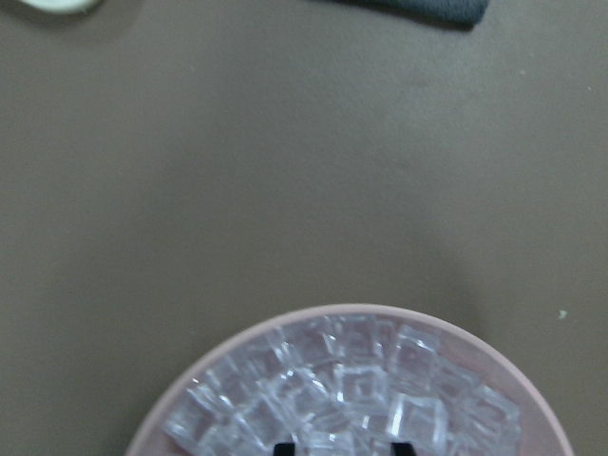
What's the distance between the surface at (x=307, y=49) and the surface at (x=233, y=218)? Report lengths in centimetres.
11.4 cm
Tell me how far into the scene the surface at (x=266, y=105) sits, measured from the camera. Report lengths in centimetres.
27.1 cm
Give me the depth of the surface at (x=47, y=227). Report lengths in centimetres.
26.1 cm
